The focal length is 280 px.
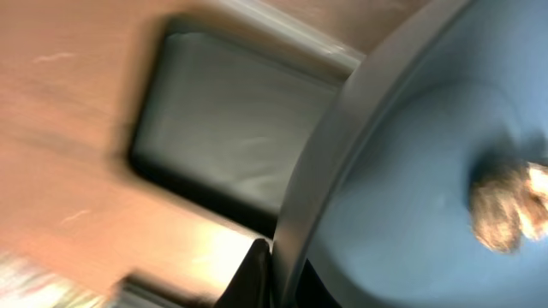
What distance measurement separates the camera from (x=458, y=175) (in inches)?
4.57

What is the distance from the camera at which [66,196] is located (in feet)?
1.23

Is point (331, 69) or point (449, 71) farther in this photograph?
point (331, 69)

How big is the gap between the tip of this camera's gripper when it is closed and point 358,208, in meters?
0.04

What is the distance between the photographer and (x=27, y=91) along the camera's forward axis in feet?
1.19

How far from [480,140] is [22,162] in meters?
0.51

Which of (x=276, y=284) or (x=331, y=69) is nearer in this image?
(x=276, y=284)

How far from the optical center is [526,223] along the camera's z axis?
0.12 metres

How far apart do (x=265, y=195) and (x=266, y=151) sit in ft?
0.18

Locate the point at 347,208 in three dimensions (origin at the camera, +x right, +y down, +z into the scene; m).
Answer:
(0.027, 0.020, 0.105)

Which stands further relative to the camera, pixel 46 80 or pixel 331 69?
pixel 46 80

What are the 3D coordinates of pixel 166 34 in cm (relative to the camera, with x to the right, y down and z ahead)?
(-12.8, -14.0, 32.2)

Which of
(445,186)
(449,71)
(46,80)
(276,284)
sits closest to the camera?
(276,284)

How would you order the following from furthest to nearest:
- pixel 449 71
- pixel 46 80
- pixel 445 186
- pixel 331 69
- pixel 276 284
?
1. pixel 46 80
2. pixel 331 69
3. pixel 445 186
4. pixel 449 71
5. pixel 276 284

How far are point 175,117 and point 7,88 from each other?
0.793 feet

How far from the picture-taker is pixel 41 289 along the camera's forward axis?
0.41 m

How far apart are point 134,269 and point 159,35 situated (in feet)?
1.01

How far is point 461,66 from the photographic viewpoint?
0.09 metres

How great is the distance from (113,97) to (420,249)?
36.5cm

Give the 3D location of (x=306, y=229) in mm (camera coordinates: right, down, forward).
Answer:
(7, 18, 65)

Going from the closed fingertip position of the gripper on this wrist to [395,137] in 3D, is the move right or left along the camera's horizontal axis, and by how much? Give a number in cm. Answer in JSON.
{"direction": "right", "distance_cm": 4.3}

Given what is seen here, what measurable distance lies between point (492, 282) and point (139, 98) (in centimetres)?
36.5

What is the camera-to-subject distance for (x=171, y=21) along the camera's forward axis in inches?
12.57

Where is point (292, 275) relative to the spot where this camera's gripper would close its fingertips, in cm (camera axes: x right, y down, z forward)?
(0.5, -0.5, -2.9)

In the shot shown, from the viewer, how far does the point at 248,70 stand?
31.3 centimetres

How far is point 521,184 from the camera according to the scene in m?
0.12

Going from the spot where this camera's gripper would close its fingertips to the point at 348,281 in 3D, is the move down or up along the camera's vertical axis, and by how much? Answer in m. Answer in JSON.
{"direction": "down", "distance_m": 0.020}
